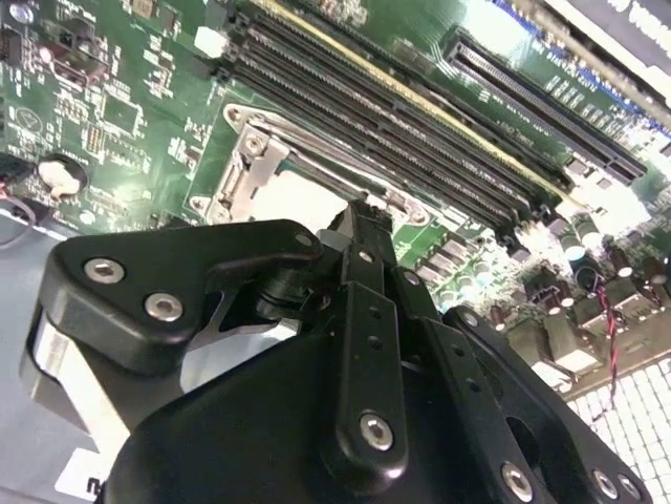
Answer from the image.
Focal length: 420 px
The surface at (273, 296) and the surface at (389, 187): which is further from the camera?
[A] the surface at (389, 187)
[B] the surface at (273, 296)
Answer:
A
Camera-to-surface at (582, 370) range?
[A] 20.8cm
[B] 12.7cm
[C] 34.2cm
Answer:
A
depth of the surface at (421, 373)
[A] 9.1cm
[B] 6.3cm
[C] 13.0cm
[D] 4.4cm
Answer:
A
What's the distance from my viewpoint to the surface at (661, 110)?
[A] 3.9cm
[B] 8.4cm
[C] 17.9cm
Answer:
B
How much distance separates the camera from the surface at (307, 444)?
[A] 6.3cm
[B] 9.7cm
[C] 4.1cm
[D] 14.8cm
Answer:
A
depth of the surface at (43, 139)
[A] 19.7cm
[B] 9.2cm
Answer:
A
